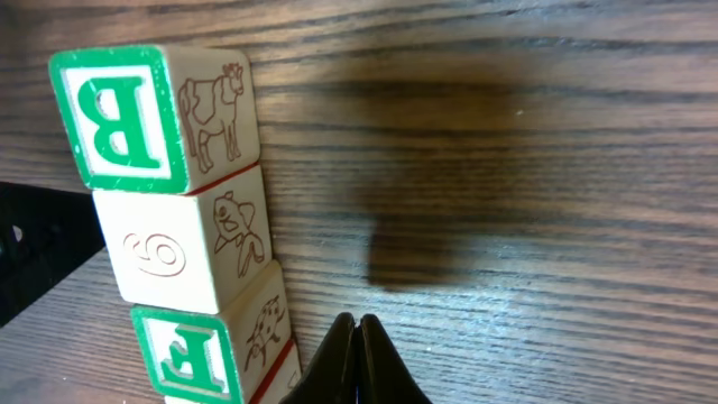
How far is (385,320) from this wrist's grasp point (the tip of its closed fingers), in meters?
0.019

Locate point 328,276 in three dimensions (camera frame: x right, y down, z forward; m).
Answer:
(-0.008, 0.023, 0.111)

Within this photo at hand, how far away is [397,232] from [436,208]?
13 mm

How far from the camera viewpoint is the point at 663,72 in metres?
0.074

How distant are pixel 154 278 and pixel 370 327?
0.175 ft

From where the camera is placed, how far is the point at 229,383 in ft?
0.306

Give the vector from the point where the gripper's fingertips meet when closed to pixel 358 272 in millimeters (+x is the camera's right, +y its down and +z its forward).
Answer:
(1, -14, 13)

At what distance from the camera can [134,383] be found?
156 mm

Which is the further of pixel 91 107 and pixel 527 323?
pixel 527 323

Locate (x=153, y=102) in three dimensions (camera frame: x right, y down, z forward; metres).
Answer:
(-0.040, -0.019, 0.071)

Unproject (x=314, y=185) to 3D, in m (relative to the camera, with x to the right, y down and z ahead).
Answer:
(-0.012, -0.004, 0.102)

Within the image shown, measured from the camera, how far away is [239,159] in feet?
0.303

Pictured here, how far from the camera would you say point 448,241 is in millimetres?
98

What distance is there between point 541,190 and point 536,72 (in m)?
0.027

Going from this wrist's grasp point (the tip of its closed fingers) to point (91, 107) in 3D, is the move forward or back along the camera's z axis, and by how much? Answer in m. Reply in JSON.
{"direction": "back", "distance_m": 0.019}

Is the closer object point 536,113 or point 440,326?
point 536,113

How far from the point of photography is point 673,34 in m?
0.071

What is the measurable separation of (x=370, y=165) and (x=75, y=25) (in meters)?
0.095

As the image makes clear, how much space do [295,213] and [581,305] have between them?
0.081m

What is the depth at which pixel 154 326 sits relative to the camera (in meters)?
0.093

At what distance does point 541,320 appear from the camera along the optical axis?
0.323 ft

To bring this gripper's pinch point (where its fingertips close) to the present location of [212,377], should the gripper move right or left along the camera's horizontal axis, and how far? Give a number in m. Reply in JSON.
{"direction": "left", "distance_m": 0.037}

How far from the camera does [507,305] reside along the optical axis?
0.327 ft

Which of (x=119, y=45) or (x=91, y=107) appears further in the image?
(x=119, y=45)

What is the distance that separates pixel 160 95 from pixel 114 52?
1.2 cm
